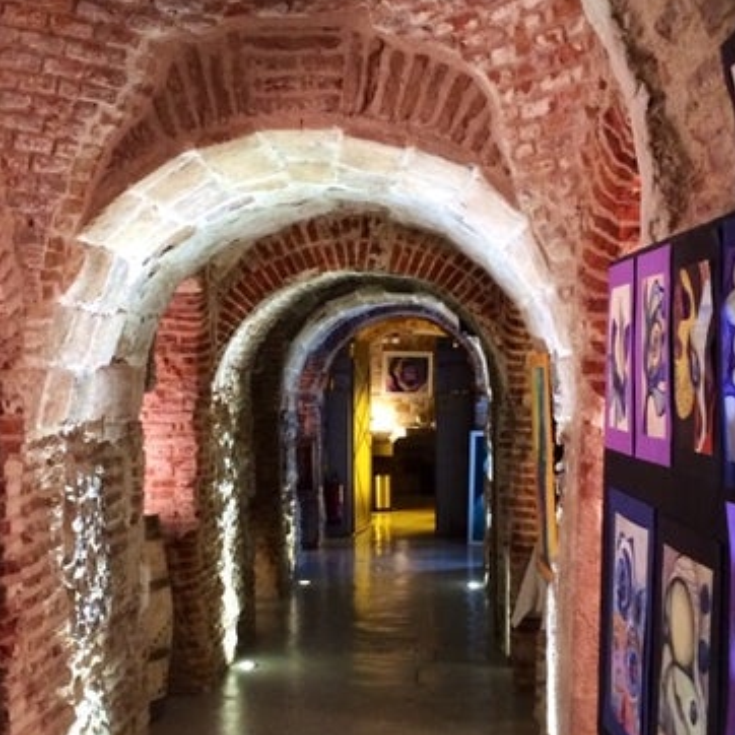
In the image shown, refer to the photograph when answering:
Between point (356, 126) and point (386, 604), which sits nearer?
point (356, 126)

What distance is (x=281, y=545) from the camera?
42.9 feet

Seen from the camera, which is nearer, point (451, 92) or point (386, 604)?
point (451, 92)

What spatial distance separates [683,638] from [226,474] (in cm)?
777

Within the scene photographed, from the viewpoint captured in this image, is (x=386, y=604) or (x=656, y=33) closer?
(x=656, y=33)

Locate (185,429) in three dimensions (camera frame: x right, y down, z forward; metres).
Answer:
(-1.41, 0.48, 9.05)

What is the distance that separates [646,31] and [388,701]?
22.0 ft

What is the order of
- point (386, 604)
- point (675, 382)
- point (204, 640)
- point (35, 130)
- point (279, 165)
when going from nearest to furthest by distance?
1. point (675, 382)
2. point (35, 130)
3. point (279, 165)
4. point (204, 640)
5. point (386, 604)

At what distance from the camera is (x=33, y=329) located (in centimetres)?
514

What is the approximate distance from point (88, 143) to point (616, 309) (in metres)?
2.76

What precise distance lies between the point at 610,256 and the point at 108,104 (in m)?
2.20

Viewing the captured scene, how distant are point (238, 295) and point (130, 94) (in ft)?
14.8

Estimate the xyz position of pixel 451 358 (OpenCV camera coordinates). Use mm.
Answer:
(1394, -141, 19851)

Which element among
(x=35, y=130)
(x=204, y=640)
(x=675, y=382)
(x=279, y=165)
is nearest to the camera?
(x=675, y=382)

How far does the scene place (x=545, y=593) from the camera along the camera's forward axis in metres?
7.22

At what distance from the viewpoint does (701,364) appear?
2495mm

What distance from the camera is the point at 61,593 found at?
566 centimetres

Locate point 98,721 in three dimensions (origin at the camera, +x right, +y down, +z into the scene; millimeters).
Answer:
(-1483, 1955, 6297)

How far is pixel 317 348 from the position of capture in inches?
645

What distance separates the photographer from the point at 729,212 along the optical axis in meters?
2.58

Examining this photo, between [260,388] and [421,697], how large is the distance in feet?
16.7

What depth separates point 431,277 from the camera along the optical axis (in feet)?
32.1

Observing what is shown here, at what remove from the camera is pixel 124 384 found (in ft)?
22.9
